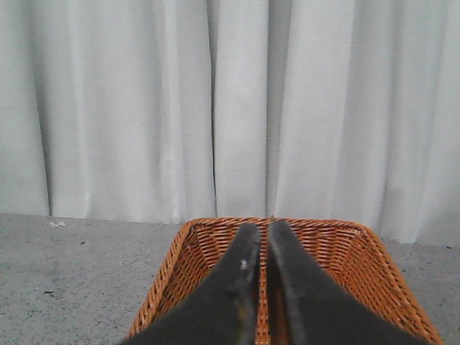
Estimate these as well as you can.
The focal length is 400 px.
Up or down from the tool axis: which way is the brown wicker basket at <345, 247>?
It's down.
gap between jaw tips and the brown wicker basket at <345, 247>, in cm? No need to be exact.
Distance is 43 centimeters.
